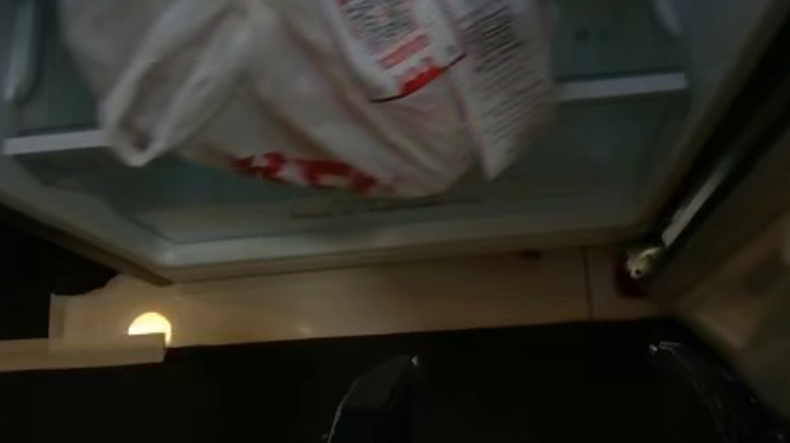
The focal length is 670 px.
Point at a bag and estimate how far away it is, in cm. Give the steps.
Position in the image: (312, 14)
Opposite edges: (61, 22), (548, 22)
Size in the image = 548 - 61 = 487 px
True size ≈ 22.7 cm
Distance from the camera = focal length × true size / size in the image = 670 × 22.7 / 487 = 31.2 cm
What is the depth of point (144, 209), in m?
0.570
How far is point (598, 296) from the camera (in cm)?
71.0
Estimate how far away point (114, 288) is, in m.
0.741
